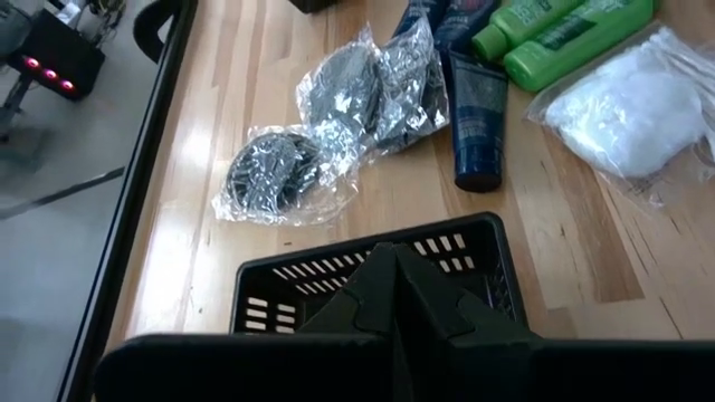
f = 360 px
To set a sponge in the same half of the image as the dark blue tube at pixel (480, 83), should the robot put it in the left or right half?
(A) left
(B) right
(B) right
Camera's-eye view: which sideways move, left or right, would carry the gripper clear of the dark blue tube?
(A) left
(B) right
(A) left
